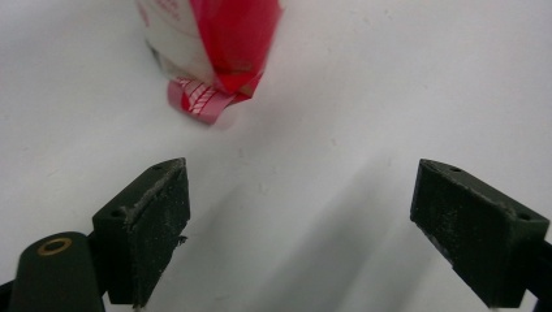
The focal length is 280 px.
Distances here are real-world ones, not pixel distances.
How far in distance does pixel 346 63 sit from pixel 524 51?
0.362 ft

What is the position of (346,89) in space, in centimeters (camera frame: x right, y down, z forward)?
(3.8, -3.5, 14.9)

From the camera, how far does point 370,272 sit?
0.111 m

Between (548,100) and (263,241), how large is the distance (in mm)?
171

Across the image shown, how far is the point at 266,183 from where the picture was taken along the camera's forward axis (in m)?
0.124

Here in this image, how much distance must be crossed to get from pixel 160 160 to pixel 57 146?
4.8 centimetres

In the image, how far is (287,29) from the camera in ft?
0.544

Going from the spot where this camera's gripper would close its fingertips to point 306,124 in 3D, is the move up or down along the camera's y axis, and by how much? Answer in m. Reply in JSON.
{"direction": "up", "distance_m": 0.022}

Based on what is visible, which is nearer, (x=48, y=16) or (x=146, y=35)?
(x=146, y=35)

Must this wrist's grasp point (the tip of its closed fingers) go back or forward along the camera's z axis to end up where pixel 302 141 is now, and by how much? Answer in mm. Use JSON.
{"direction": "forward", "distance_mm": 22}

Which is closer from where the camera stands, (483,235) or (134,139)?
(483,235)

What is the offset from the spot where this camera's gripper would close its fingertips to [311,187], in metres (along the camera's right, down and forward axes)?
(0.006, 0.008, 0.012)

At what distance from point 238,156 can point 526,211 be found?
0.099 meters

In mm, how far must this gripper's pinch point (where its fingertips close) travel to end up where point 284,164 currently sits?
18

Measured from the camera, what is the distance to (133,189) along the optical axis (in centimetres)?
7.1

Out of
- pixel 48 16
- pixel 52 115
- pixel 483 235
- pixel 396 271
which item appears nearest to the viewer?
pixel 483 235

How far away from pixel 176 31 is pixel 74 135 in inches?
2.86

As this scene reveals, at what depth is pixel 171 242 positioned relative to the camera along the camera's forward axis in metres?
0.081

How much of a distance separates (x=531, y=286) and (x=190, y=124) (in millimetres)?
130

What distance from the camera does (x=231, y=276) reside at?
0.108 meters

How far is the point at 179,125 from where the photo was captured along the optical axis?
5.29 inches

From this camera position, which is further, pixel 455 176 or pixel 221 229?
pixel 221 229

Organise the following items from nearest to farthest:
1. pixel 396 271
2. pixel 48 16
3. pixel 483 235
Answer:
pixel 483 235 → pixel 396 271 → pixel 48 16

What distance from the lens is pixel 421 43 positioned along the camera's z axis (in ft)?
0.546

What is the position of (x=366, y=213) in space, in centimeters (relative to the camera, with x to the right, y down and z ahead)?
(4.0, 2.5, 12.1)

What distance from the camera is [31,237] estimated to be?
0.110 m

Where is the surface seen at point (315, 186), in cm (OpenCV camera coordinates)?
(1.8, 1.4, 12.5)
